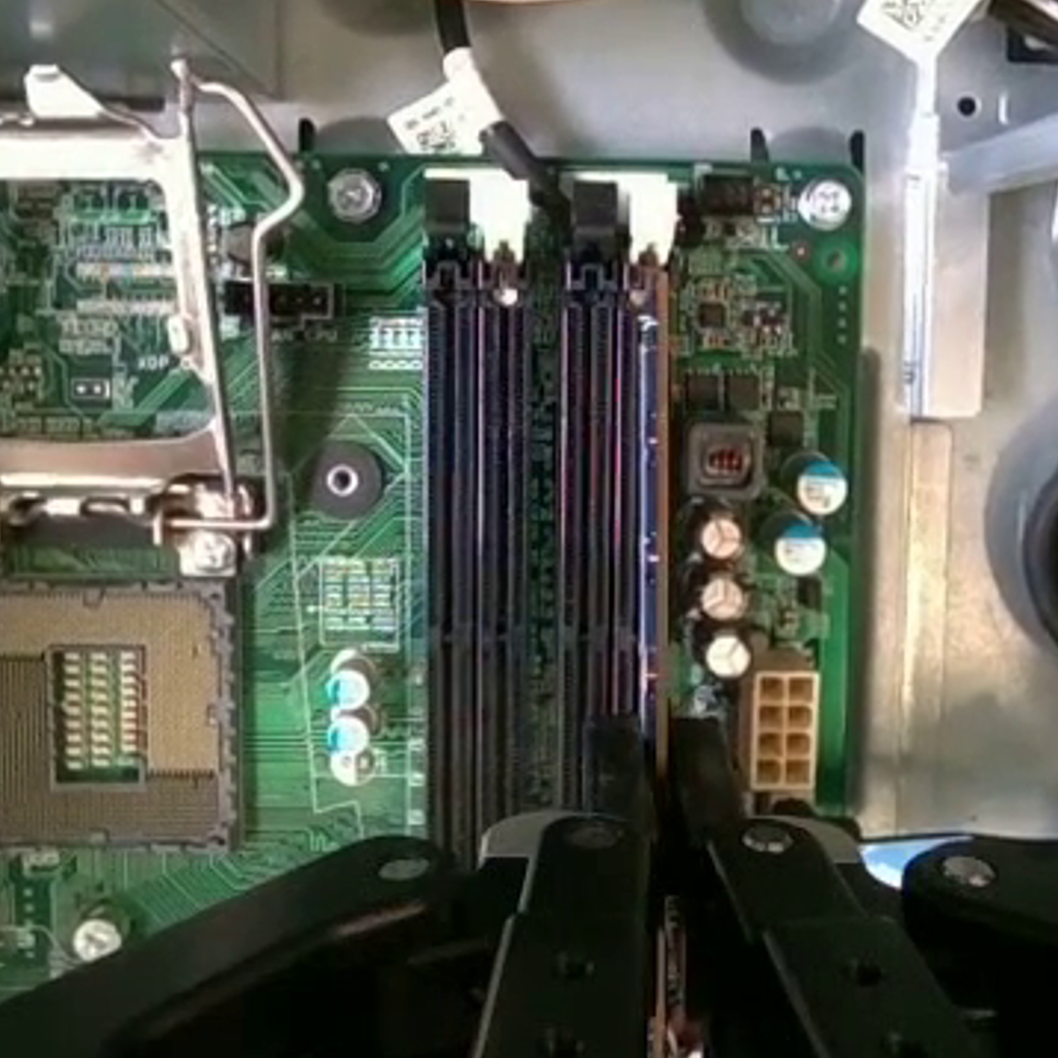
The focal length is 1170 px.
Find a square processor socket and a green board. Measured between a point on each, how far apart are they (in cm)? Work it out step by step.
Square processor socket: at (104, 740), depth ~ 18.0 cm
Green board: at (45, 282), depth ~ 17.5 cm
Gap across the image ~ 7.1 cm
Depth gap = 18.0 - 17.5 = 0.5 cm
Total distance = sqrt(gap across the image**2 + depth gap**2) = sqrt(7.1**2 + 0.5**2) = 7.1 cm
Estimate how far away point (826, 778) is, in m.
0.189
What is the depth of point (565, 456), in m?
0.168
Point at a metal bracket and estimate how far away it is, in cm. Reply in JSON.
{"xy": [181, 489], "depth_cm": 17.3}
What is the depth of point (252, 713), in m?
0.182
